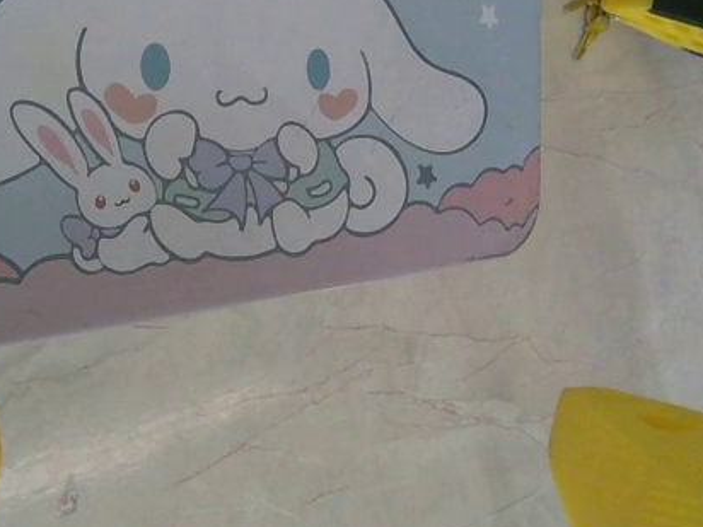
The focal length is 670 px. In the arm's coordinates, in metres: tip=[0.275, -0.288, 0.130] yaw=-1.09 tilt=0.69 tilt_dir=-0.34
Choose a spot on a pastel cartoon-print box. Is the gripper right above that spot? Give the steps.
Pastel cartoon-print box: pixel (125, 40)
Where the gripper would land: (172, 361)
Error right in the picture ≈ -0.009 m
Error up in the picture ≈ 0.059 m
Picture right, in the arm's axes = (cos(yaw), sin(yaw)) = (cos(-1.09), sin(-1.09)) = (0.462, -0.887)
Picture up, in the arm's axes = (-sin(yaw), cos(yaw)) = (0.887, 0.462)
Move = error right × picture right + error up × picture up = -0.009 × (0.462, -0.887) + 0.059 × (0.887, 0.462) = (0.048, 0.035) m
Target = tip + move = (0.275, -0.288) + (0.048, 0.035) = (0.323, -0.253) m
Length of the move = √(0.048² + 0.035²) = 0.059 m
Lined up (within 0.02 m)? 0.059 ≥ 0.02, so no
